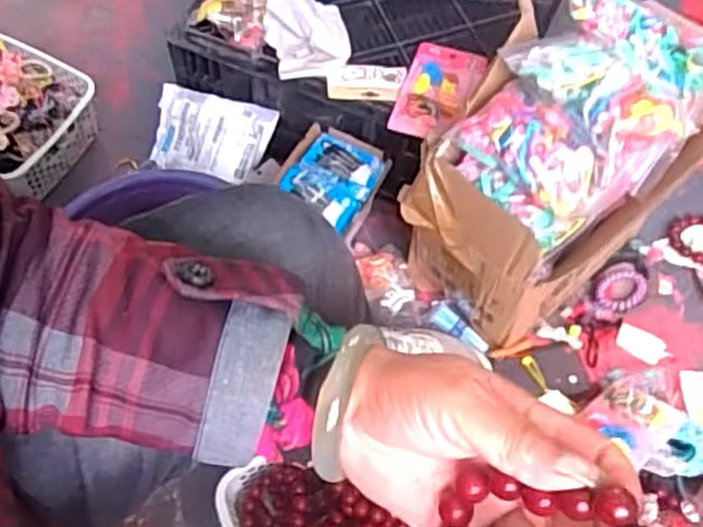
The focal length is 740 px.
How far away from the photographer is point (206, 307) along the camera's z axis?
0.341m

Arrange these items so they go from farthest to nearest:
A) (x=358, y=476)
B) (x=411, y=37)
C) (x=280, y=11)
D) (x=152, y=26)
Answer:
(x=152, y=26), (x=411, y=37), (x=280, y=11), (x=358, y=476)

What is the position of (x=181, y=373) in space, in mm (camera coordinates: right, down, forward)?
(-79, 51, 333)

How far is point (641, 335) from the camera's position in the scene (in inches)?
36.09

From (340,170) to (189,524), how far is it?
430mm

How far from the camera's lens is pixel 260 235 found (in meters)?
0.416

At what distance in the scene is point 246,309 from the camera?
0.345 m

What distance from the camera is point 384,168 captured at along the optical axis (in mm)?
900

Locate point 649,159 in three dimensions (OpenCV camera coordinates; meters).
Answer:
(0.267, -0.095, 0.706)

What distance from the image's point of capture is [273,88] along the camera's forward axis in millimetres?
901

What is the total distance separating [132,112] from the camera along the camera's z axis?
1.080 m

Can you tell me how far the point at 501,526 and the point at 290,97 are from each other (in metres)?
0.664

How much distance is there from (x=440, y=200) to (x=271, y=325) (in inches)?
16.69

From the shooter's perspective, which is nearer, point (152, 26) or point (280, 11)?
point (280, 11)

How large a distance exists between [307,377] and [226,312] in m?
0.048

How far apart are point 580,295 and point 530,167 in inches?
12.69

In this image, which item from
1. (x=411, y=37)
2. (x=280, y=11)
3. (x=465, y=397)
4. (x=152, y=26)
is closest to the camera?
(x=465, y=397)

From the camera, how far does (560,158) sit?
2.225 ft

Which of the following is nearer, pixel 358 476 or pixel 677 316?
pixel 358 476

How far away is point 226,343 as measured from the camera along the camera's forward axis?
1.104 ft

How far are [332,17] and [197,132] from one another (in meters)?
0.224

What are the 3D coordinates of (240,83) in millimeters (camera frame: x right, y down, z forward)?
(-141, -225, 911)

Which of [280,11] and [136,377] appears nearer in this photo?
[136,377]
